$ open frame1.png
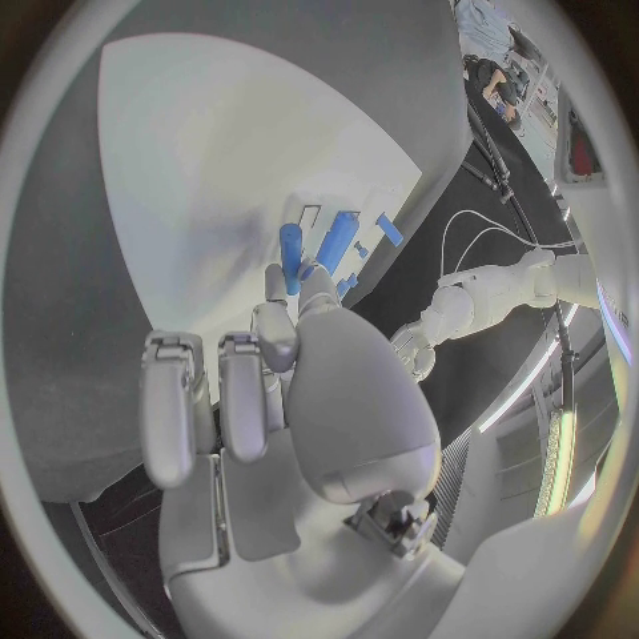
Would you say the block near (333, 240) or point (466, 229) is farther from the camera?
point (466, 229)
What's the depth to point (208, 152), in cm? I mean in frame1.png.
around 6.0 centimeters
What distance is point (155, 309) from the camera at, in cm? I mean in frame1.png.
around 9.3 centimeters
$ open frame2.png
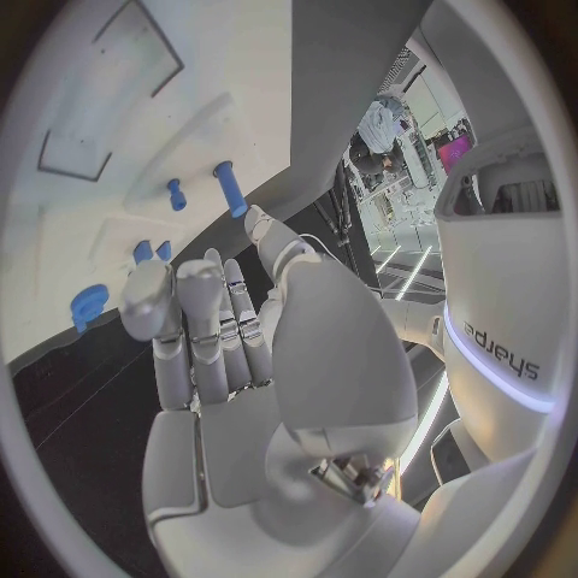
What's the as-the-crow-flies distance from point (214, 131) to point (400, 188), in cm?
around 357.9 centimeters
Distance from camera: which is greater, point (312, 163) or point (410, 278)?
point (410, 278)
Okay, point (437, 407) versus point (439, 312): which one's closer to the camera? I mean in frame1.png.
point (439, 312)
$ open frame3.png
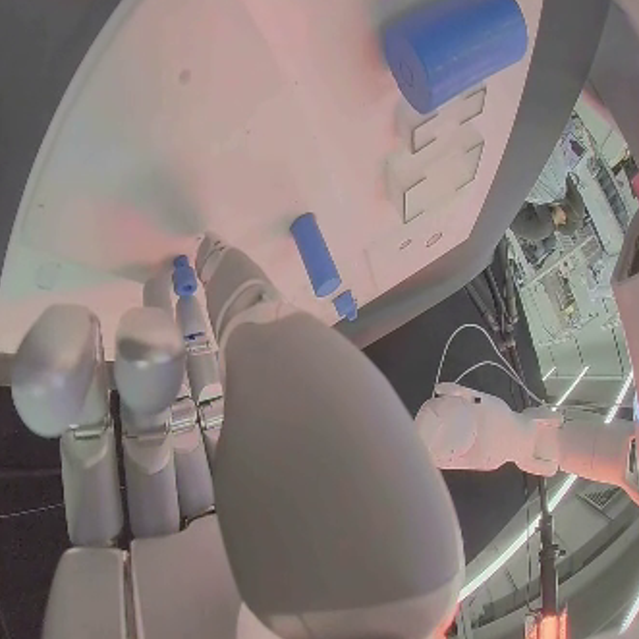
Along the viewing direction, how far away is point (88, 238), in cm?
around 9.2 centimeters
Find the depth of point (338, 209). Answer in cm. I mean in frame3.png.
around 18.1 centimeters
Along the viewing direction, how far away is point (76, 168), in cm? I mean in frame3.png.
around 6.7 centimeters
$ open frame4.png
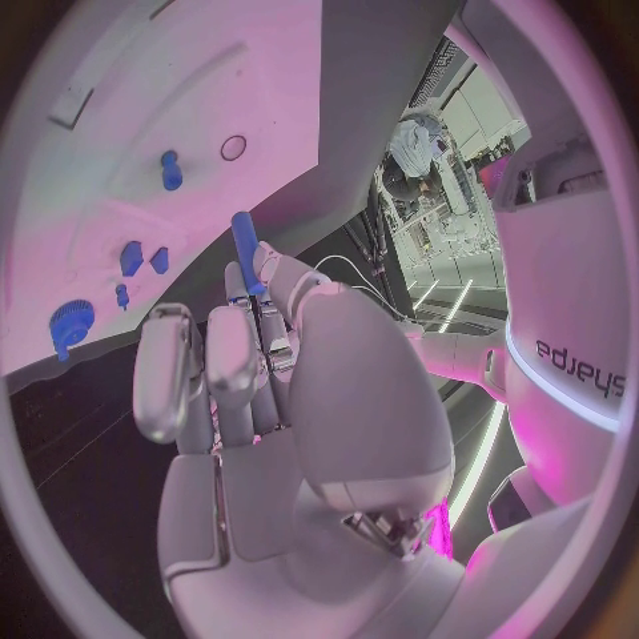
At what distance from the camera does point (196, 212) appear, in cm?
around 14.2 centimeters
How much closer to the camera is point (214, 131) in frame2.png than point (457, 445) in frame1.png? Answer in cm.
116.5 centimeters
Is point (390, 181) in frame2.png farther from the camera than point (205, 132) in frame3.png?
yes
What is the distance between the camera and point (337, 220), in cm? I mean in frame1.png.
around 14.3 centimeters
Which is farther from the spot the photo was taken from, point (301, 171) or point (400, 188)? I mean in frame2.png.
point (400, 188)
